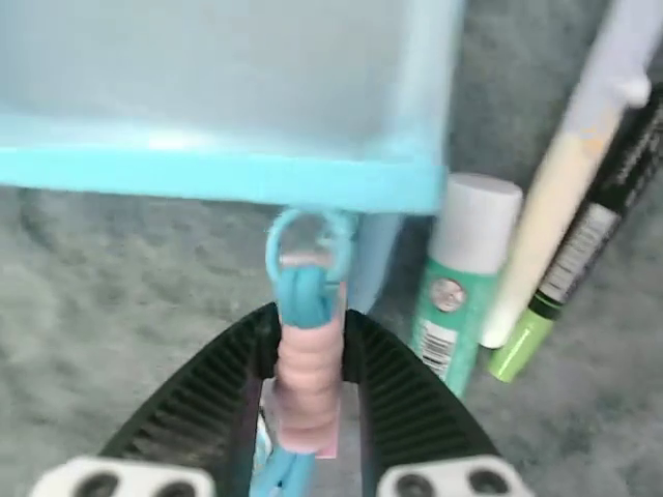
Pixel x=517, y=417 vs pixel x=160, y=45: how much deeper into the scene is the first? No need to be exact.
3 centimetres
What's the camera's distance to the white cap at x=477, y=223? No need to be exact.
14 centimetres
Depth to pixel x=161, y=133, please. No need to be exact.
14 centimetres
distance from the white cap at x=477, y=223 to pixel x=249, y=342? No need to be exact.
7 centimetres
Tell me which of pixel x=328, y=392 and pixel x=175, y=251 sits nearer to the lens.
pixel x=328, y=392
